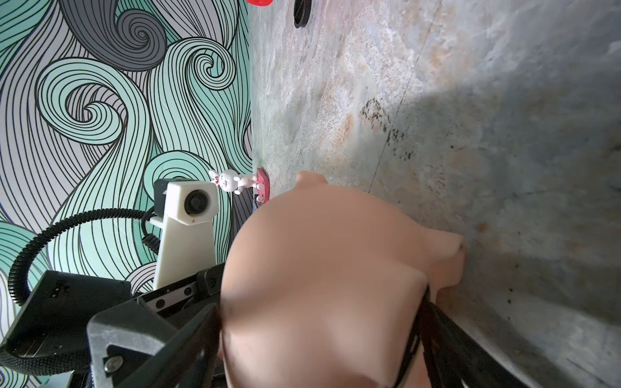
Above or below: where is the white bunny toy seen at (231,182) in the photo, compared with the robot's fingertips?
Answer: Above
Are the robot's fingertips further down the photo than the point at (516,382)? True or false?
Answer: False
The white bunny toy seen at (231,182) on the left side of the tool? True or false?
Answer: True
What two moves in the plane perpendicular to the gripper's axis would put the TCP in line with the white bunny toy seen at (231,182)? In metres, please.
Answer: 0.171 left; 0.090 down
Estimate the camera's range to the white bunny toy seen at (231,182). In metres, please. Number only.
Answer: 0.434
